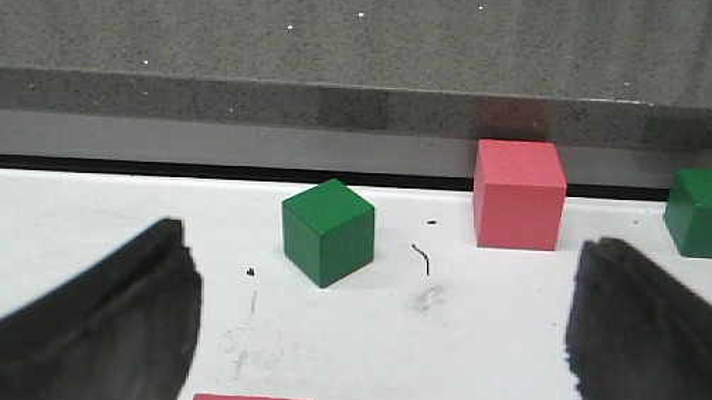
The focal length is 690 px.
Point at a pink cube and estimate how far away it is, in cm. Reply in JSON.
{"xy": [518, 180], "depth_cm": 50.0}
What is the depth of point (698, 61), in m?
0.618
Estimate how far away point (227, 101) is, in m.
0.555
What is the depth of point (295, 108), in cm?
55.6
